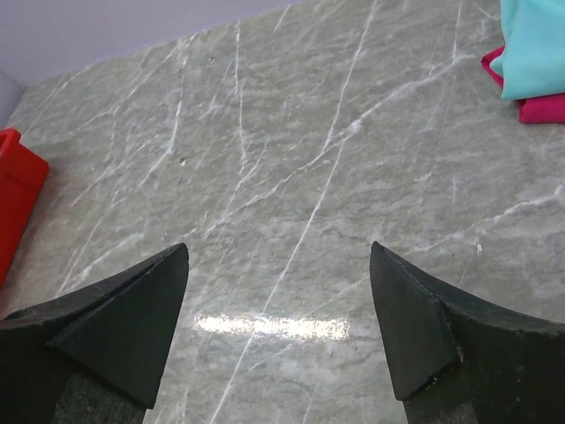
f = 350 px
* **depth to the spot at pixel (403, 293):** 104 mm
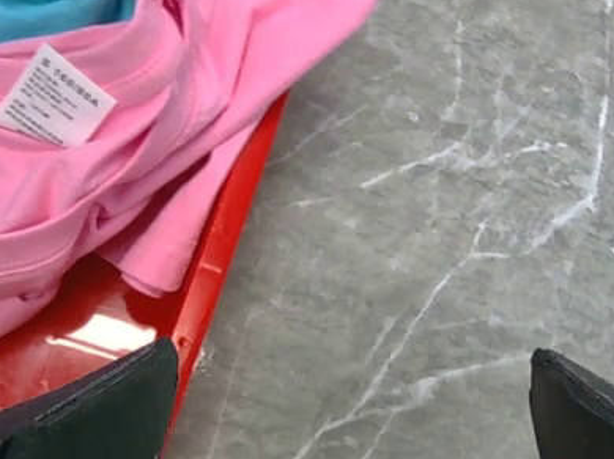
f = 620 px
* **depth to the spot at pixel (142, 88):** 249 mm
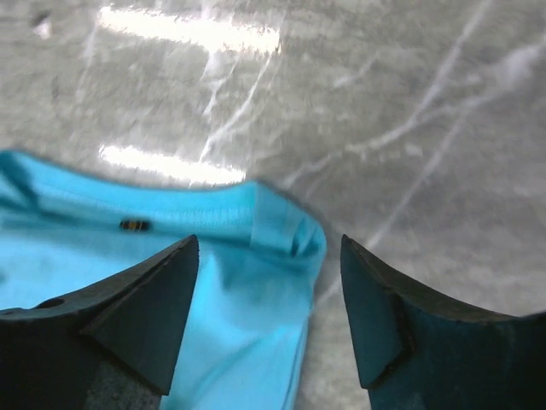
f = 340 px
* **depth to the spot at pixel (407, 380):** 71 mm
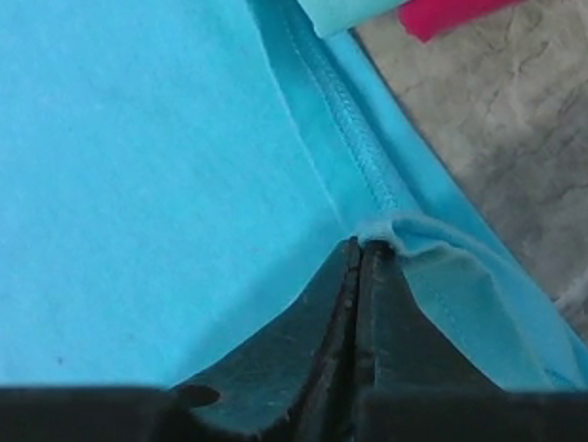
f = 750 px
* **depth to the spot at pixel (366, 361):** 88 mm
